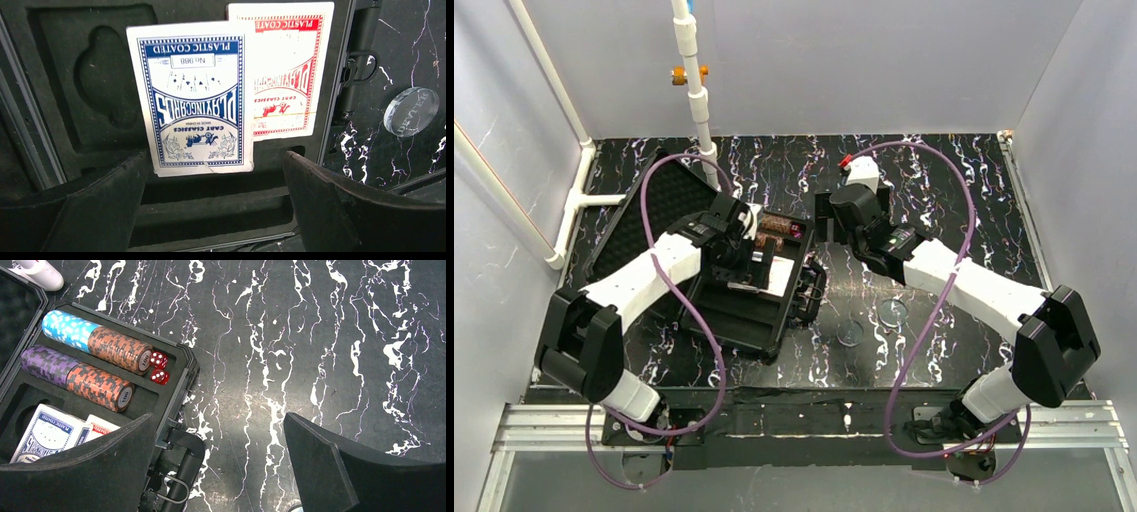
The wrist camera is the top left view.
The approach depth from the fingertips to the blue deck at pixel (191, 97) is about 0.5 inches.
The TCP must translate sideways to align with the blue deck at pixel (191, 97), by 0.5 inches left.
